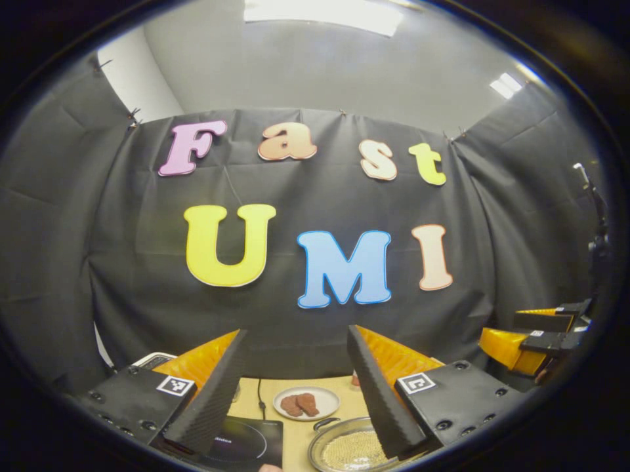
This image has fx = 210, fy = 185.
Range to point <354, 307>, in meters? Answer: 0.732 meters.
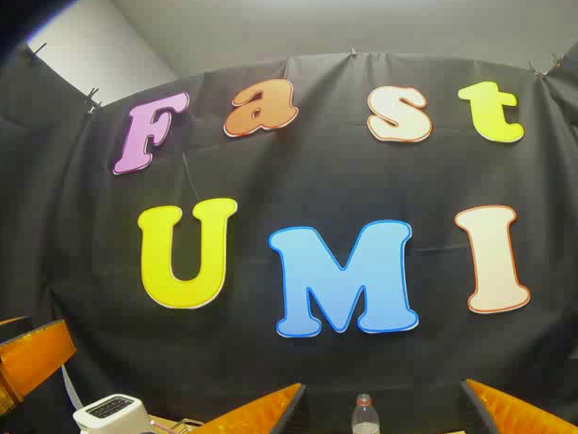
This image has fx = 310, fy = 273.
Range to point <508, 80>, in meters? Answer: 0.750 meters.
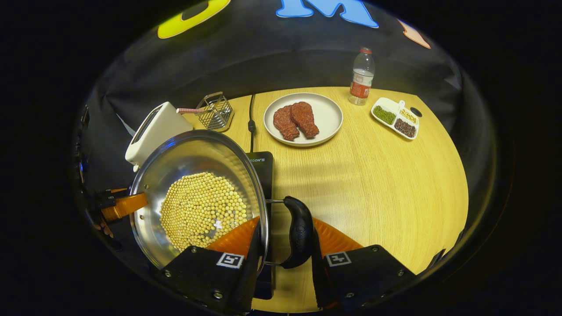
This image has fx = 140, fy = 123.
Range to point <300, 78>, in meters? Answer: 0.415 meters.
